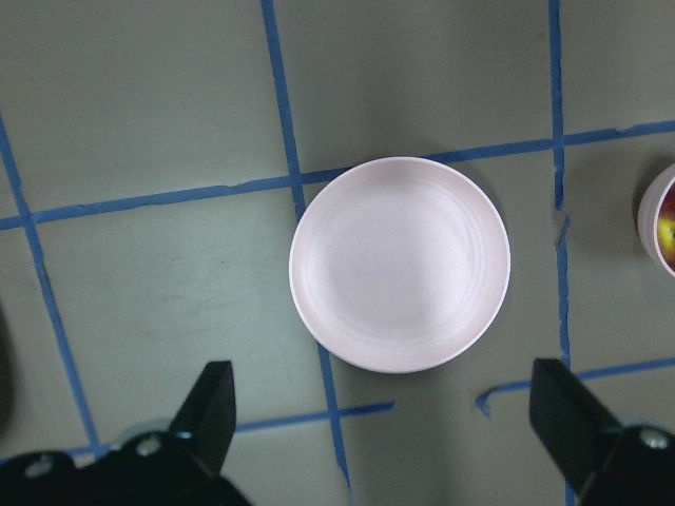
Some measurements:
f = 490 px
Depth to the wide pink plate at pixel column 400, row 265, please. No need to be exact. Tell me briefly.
About 18 inches from the camera.

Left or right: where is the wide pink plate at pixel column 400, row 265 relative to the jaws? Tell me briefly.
Should be right.

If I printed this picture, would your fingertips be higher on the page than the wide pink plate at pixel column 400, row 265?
No.

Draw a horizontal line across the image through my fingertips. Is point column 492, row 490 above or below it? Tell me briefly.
Point column 492, row 490 appears below the fingertips in the image.

